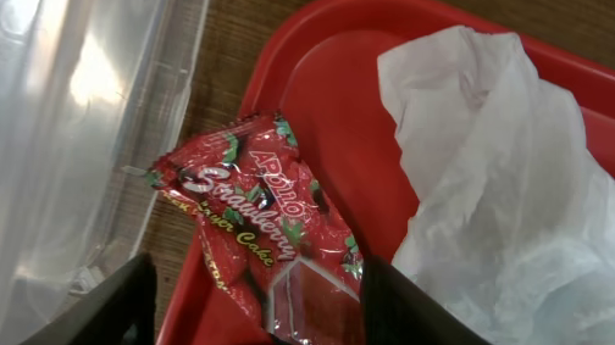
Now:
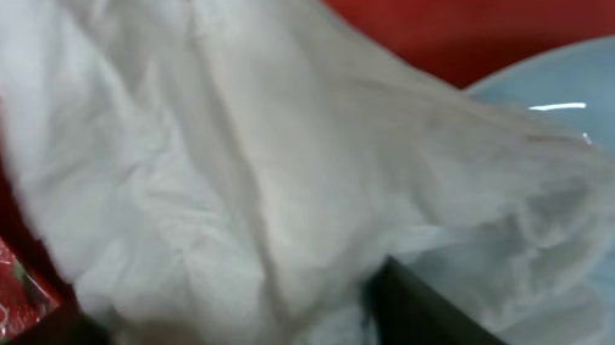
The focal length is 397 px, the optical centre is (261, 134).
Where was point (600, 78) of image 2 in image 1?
out of view
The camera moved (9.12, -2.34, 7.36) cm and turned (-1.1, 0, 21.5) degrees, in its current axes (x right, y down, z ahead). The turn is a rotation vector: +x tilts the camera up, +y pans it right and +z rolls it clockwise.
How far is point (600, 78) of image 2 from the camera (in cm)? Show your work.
In image 1: out of view, so can't triangulate
Depth by eye ≈ 10.1 cm
